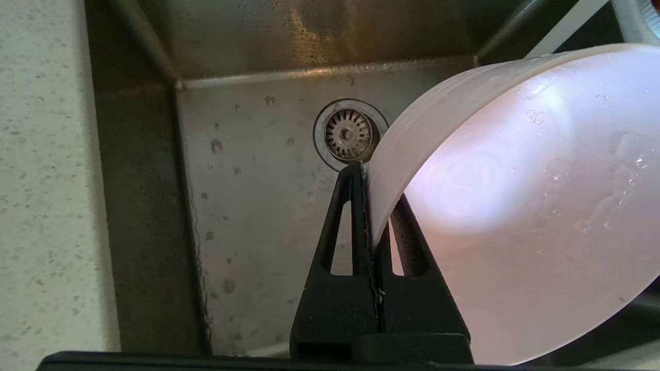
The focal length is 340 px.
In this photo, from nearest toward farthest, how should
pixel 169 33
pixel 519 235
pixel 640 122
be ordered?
1. pixel 640 122
2. pixel 519 235
3. pixel 169 33

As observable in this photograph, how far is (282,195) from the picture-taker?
0.47m

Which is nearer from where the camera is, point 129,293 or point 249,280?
point 129,293

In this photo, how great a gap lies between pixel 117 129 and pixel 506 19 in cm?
50.7

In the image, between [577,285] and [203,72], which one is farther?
[203,72]

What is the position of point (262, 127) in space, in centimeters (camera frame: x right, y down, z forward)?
(-9.8, -9.1, 48.1)

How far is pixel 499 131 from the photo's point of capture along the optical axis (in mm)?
159

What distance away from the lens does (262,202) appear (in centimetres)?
46.4

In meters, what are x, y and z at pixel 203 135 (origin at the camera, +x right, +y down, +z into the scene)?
(-0.177, -0.076, 0.463)

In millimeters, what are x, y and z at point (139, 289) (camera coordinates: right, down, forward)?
(-149, 78, 259)

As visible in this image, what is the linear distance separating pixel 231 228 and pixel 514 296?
357 mm

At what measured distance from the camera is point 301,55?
1.533 ft

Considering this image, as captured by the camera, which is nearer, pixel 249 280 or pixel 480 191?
pixel 480 191

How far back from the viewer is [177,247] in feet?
1.23

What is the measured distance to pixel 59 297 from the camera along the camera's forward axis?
0.689 ft

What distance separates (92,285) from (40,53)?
0.17 metres

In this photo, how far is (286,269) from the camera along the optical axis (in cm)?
45.5

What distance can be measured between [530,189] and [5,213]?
0.32 meters

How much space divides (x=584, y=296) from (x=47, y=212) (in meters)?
0.32

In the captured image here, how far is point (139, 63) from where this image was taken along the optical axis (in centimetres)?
35.9

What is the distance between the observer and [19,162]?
217 mm

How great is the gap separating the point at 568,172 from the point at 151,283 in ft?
1.01

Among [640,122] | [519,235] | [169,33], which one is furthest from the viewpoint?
[169,33]
